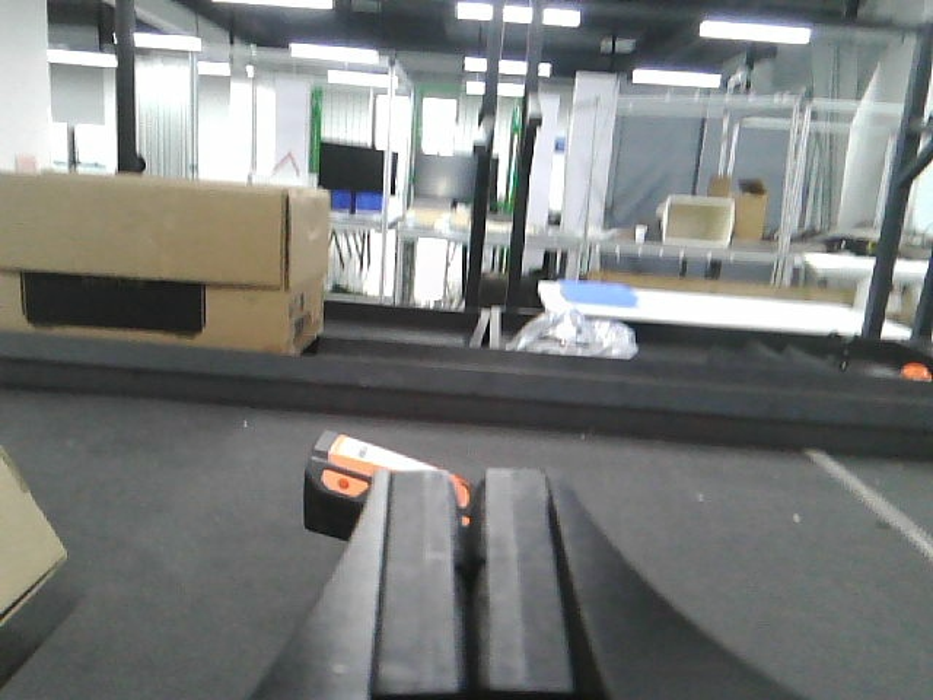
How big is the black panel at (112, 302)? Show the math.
Physical span ≈ 24.5 cm
Edges: (24, 297), (203, 308)
Span in pixels = √((203 - 24)² + (308 - 297)²) = 179 px
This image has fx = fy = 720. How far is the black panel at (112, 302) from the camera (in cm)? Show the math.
Depth = focal length × physical span / span in pixels = 720 × 24.5 / 179 = 98.5 cm
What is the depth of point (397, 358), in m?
1.19
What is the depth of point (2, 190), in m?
0.97
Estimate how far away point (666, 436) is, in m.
0.98
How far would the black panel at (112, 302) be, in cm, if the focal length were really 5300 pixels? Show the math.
Depth = focal length × physical span / span in pixels = 5300 × 24.5 / 179 = 725.4 cm
